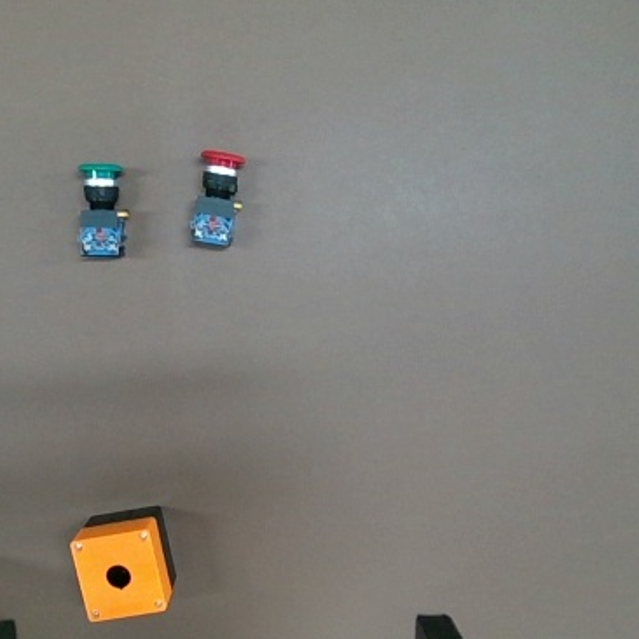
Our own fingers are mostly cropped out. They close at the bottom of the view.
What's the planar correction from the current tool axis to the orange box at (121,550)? Left: 10.9 cm / down: 13.5 cm.
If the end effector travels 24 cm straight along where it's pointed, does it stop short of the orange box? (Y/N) Y.
